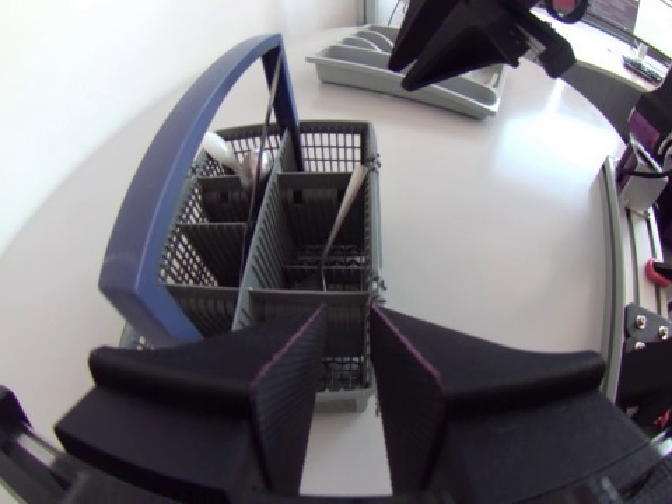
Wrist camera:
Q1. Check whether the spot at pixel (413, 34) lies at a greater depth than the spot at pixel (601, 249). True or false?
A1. False

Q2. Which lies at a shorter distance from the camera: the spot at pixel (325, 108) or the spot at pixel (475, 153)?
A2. The spot at pixel (475, 153)

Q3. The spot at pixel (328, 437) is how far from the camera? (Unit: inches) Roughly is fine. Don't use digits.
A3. Nine inches

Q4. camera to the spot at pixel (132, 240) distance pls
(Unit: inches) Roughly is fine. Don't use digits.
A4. Three inches

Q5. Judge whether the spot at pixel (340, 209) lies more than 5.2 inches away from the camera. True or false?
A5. True

